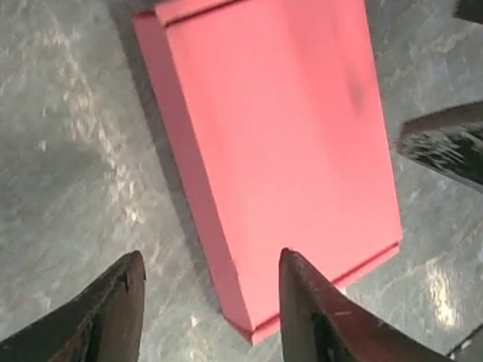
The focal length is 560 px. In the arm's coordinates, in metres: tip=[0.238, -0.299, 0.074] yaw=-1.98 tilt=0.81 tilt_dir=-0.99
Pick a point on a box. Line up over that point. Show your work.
Box: at (260, 59)
Spot straight below the gripper: (121, 213)
Gap right in the picture ≈ 0.041 m
Gap up in the picture ≈ 0.054 m
Picture right, in the arm's axes = (cos(yaw), sin(yaw)) = (cos(-1.98), sin(-1.98)) = (-0.398, -0.917)
Picture up, in the arm's axes = (-sin(yaw), cos(yaw)) = (0.917, -0.398)
Move = gap right × picture right + gap up × picture up = 0.041 × (-0.398, -0.917) + 0.054 × (0.917, -0.398) = (0.033, -0.059) m
Goal = tip + move = (0.238, -0.299) + (0.033, -0.059) = (0.271, -0.358) m
Distance to move = √(0.033² + (-0.059)²) = 0.068 m
Lined up before moving (within 0.02 m)? 0.068 ≥ 0.02, so no
